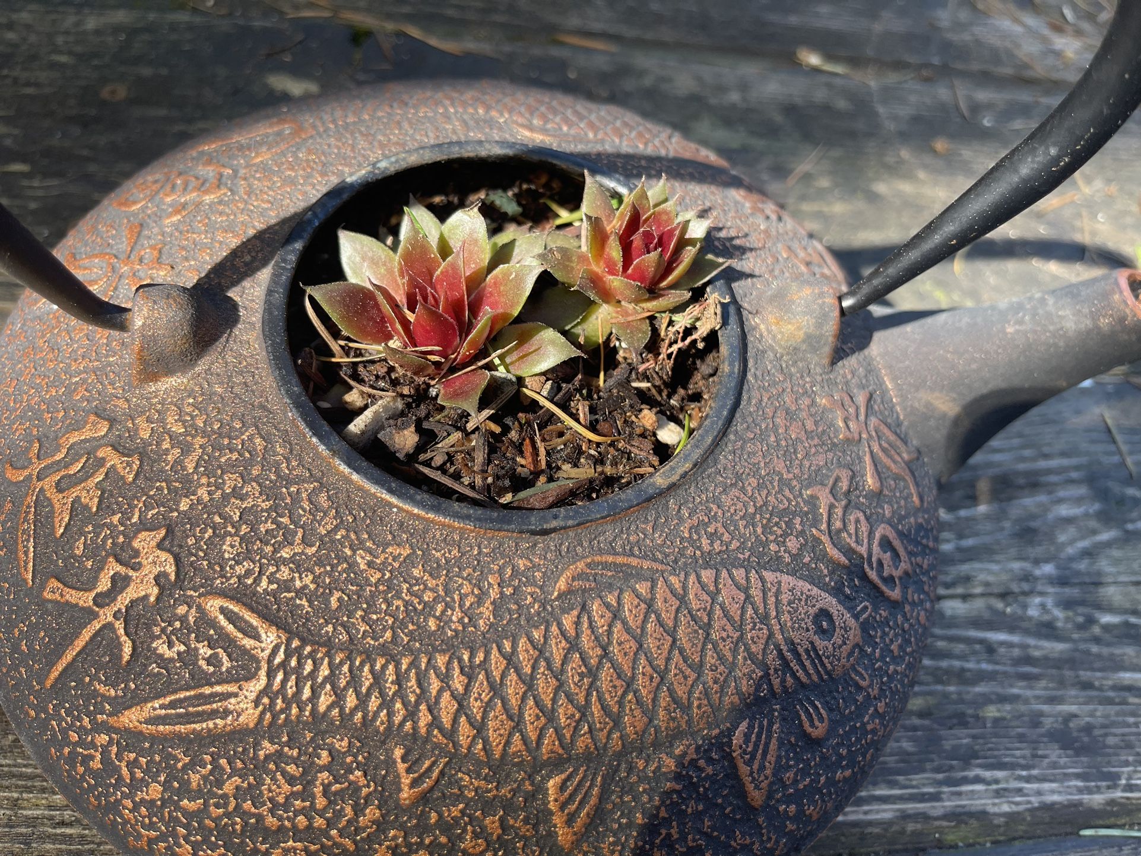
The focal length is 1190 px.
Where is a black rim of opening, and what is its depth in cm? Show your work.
Pixel: (446, 504)
Endpoints: (272, 272), (706, 453)
Size in pixels = sqrt((706 - 272)**2 + (453 - 272)**2) = 470 px
Real size ~ 7.8 cm
Distance = focal length * real size / size in pixels = 1190 * 7.8 / 470 = 19.7 cm
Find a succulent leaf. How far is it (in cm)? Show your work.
Pixel: (417, 265)
Endpoints: (408, 209), (414, 310)
Size in pixels = sqrt((414 - 408)**2 + (310 - 209)**2) = 101 px
Real size ~ 1.7 cm
Distance = focal length * real size / size in pixels = 1190 * 1.7 / 101 = 20.0 cm
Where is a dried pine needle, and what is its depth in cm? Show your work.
Pixel: (567, 418)
Endpoints: (519, 387), (612, 442)
Size in pixels = sqrt((612 - 519)**2 + (442 - 387)**2) = 108 px
Real size ~ 1.9 cm
Distance = focal length * real size / size in pixels = 1190 * 1.9 / 108 = 20.9 cm
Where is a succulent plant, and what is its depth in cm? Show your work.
Pixel: (443, 301)
Endpoints: (340, 258), (577, 352)
Size in pixels = sqrt((577 - 340)**2 + (352 - 258)**2) = 255 px
Real size ~ 4.4 cm
Distance = focal length * real size / size in pixels = 1190 * 4.4 / 255 = 20.5 cm
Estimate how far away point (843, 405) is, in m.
0.218
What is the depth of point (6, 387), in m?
0.211
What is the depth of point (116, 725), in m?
0.185
